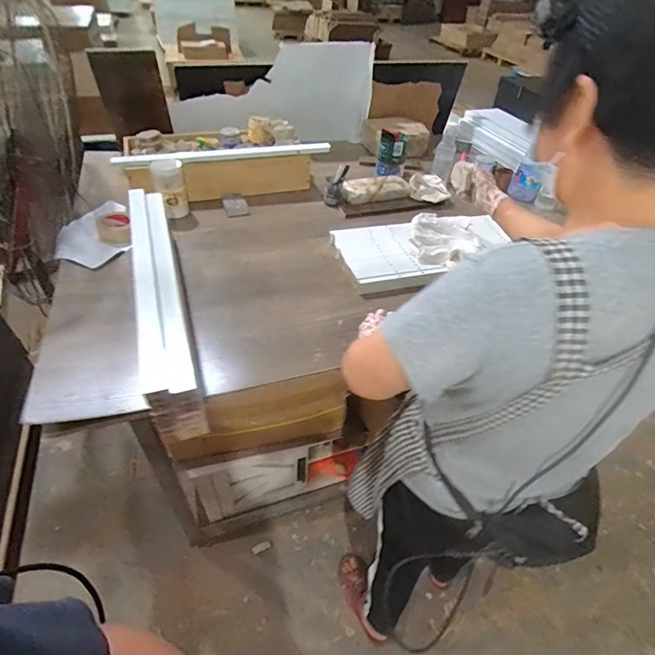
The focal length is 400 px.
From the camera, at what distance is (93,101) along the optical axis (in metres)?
1.746

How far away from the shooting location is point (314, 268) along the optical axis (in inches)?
41.34

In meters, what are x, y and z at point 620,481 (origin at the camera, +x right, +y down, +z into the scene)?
(1.157, 0.608, 1.588)

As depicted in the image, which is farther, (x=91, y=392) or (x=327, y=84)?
(x=327, y=84)

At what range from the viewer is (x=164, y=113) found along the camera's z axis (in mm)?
1440

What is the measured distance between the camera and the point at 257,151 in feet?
4.026

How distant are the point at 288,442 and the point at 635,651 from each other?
1.270 m

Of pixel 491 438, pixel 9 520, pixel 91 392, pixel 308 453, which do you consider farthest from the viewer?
pixel 308 453

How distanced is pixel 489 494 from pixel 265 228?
0.886 metres

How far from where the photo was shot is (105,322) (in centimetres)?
88.9

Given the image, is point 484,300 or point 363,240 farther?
point 363,240

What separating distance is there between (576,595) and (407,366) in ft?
4.614

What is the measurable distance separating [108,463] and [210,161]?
3.563 feet

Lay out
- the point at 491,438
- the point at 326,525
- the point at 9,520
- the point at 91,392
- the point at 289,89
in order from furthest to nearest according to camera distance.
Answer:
the point at 289,89 > the point at 326,525 > the point at 9,520 > the point at 91,392 > the point at 491,438

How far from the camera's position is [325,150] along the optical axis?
4.182 feet

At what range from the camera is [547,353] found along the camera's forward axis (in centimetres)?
39.4

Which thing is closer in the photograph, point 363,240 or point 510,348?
point 510,348

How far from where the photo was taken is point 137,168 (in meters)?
1.146

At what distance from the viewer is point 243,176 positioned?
122.8 centimetres

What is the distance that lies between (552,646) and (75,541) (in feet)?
5.078

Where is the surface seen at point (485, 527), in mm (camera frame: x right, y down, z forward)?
(244, 309, 622)

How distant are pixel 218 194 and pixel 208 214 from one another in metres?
0.086

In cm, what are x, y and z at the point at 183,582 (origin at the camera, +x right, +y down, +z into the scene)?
(-45.7, 81.1, 127.7)
